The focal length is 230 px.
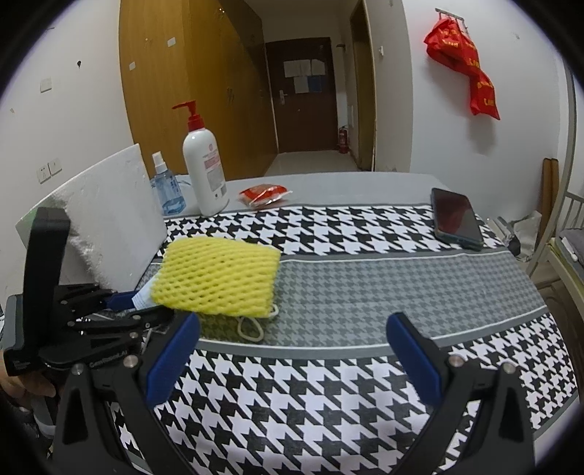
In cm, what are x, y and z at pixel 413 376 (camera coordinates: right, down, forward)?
(5.0, 5.3, 7.2)

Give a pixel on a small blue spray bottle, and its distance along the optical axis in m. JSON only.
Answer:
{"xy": [168, 190], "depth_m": 0.374}

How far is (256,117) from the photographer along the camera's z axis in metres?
2.364

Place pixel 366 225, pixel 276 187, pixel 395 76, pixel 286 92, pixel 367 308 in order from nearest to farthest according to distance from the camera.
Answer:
pixel 367 308 → pixel 366 225 → pixel 276 187 → pixel 395 76 → pixel 286 92

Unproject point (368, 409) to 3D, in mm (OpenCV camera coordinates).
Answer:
(51, 108, 116)

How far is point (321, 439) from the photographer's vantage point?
104 mm

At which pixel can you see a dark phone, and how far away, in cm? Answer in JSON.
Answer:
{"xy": [456, 219], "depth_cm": 25.9}

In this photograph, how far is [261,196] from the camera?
0.344 meters

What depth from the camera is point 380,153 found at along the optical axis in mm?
1637

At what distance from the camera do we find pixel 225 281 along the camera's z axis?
16.3cm

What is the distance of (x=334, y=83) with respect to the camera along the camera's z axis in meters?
2.804

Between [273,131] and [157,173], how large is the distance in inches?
135.24

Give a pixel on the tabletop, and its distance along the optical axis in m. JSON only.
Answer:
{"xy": [402, 289], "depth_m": 0.197}

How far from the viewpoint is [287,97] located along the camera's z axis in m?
3.028

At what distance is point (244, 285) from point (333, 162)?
3141 millimetres

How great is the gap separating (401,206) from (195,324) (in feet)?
1.083

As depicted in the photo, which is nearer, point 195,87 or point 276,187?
point 276,187

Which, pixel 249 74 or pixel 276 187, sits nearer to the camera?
pixel 276 187

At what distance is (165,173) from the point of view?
0.354 metres

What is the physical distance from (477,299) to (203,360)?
0.869ft
